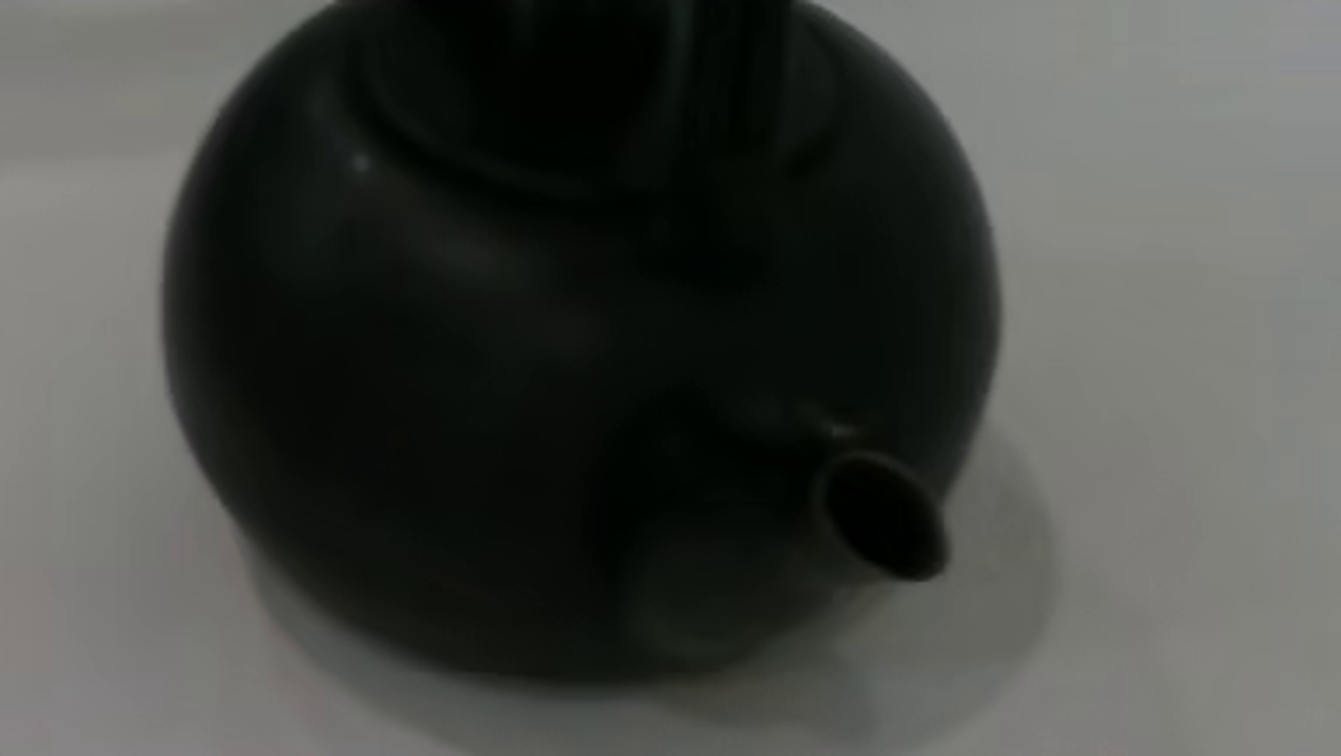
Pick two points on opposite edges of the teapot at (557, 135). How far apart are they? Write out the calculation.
Actual size ≈ 10.8 cm
Edges: (164, 277), (852, 29)
Size in pixels = √((852 − 164)² + (277 − 29)²) = 731 px
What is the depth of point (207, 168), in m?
0.311
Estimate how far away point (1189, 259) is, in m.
0.415
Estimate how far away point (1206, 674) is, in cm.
33.0
